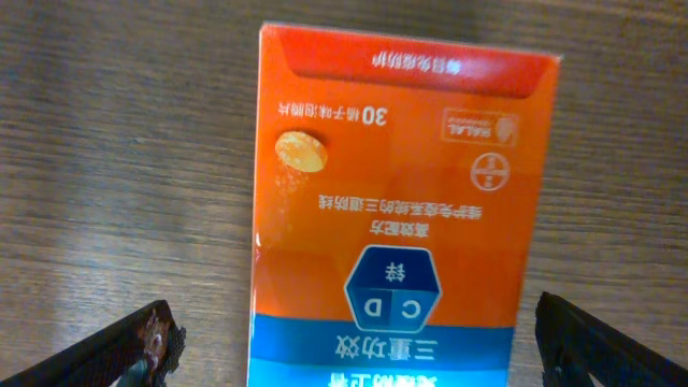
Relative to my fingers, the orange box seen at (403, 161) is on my right.
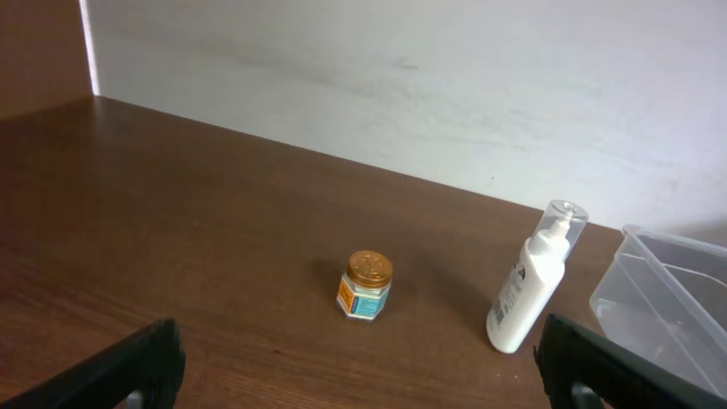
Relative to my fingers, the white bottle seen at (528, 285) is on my right.
